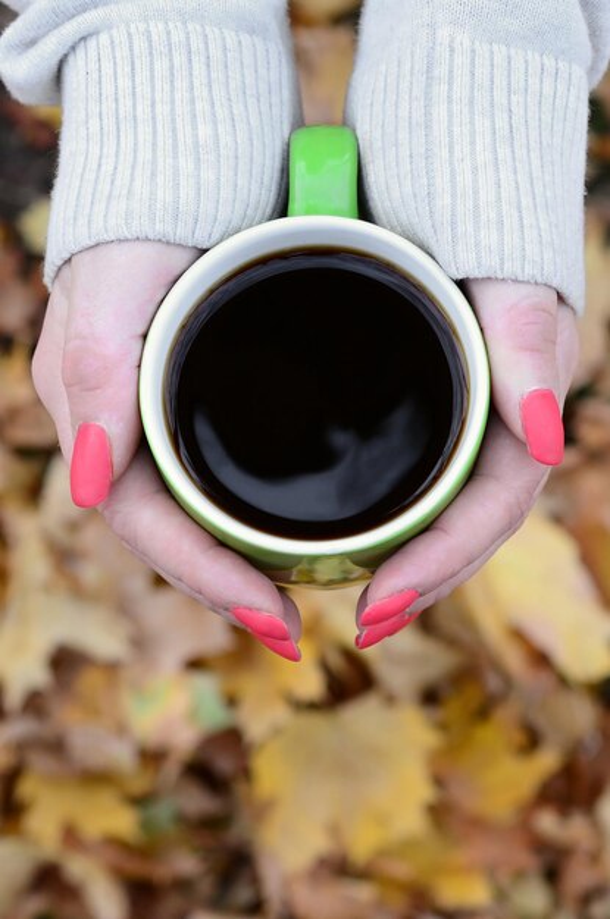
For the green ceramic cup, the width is 9 centimeters.
